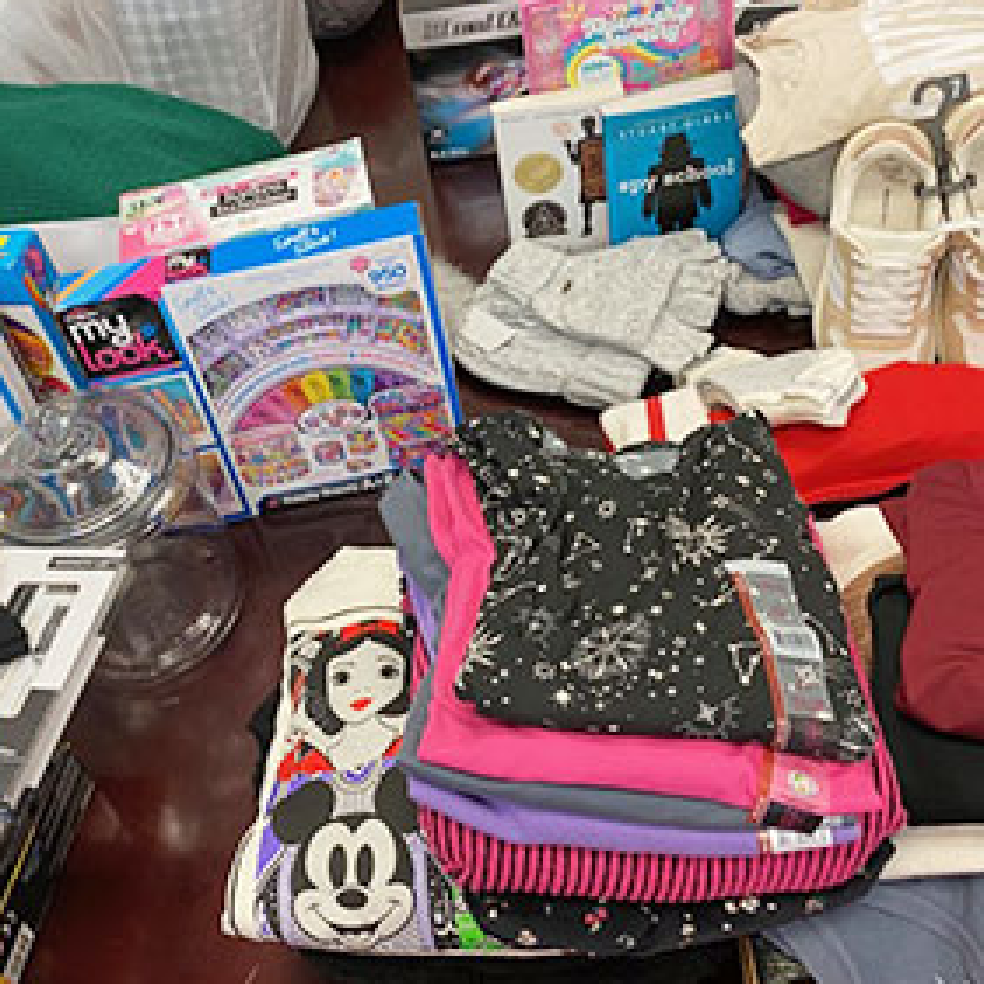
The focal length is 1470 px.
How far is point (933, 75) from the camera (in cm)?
110.7
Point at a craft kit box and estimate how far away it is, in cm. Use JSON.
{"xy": [288, 355], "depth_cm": 105.6}
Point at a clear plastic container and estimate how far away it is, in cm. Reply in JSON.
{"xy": [131, 513], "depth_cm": 100.9}
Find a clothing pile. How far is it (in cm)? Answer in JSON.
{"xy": [569, 716], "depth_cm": 78.0}
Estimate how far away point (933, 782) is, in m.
0.800
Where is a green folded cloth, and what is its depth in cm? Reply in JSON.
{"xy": [71, 152], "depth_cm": 121.0}
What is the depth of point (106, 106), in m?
1.244
